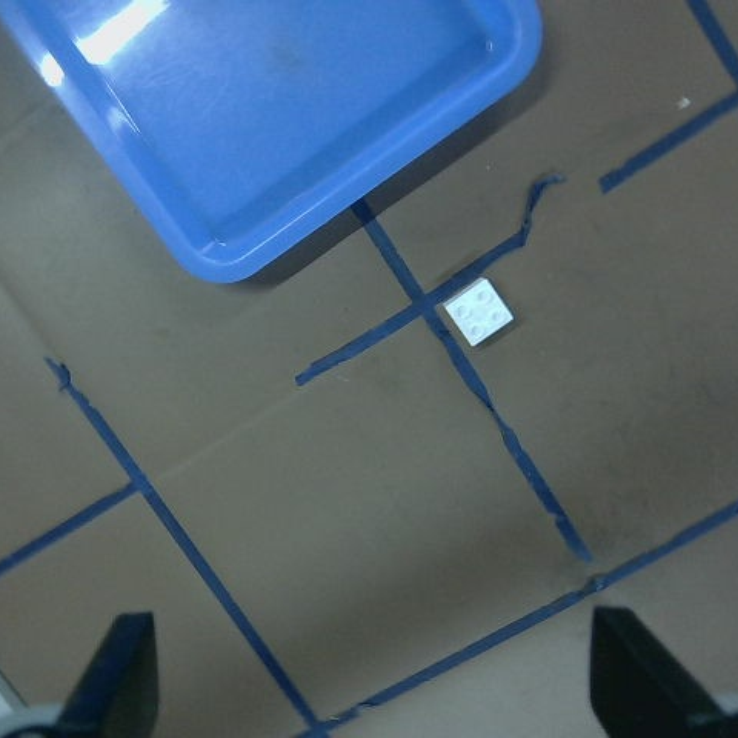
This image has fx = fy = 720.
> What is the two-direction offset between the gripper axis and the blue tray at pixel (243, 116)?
It's 6.1 cm left and 18.8 cm up in the gripper's frame.
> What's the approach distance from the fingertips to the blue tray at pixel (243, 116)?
About 32.9 cm.
